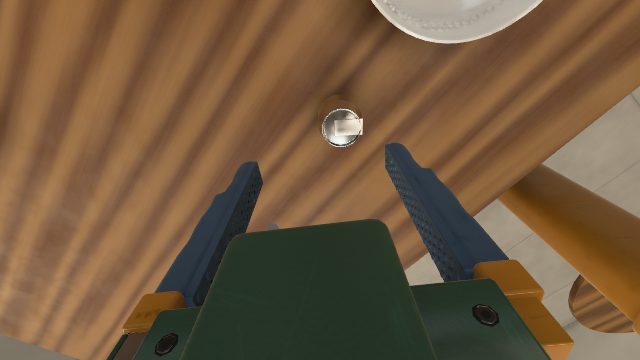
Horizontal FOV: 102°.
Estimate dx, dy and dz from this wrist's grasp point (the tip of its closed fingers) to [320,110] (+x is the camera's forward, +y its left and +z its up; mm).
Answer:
(65, 1, 52)

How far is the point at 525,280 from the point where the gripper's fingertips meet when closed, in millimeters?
119

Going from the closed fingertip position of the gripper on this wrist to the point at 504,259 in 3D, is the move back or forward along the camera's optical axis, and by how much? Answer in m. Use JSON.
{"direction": "back", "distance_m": 0.093}

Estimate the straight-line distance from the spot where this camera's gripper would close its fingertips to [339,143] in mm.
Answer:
65

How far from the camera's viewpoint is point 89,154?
0.945 feet

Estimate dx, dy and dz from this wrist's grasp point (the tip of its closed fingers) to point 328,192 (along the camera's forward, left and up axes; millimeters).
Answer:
(143, -9, -25)

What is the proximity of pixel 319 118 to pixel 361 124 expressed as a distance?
37 mm

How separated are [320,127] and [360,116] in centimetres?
3.5

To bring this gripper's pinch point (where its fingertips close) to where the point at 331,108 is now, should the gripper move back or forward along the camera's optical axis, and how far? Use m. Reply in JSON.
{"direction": "forward", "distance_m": 0.049}

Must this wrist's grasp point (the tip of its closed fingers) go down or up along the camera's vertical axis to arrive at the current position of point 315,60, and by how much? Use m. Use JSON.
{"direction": "up", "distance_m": 0.101}

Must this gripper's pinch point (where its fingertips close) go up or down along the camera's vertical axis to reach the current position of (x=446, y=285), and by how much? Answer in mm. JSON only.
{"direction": "down", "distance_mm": 34}

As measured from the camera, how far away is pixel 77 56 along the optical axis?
0.242 m

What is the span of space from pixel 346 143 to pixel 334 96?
0.048 metres

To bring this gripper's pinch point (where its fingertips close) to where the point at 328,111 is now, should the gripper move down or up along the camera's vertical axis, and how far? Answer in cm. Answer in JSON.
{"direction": "up", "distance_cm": 4.7}

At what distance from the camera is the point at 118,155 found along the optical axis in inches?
11.36

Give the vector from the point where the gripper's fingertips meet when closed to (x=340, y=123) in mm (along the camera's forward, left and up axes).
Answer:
(49, -16, 37)

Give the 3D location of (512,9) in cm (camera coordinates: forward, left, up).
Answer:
(18.9, -13.9, 12.3)

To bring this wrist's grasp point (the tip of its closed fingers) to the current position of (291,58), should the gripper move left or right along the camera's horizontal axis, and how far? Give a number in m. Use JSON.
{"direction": "left", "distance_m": 0.028}

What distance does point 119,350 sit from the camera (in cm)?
6.6

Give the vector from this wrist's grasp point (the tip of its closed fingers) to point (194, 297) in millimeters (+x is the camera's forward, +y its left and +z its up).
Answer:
(-88, 40, -46)
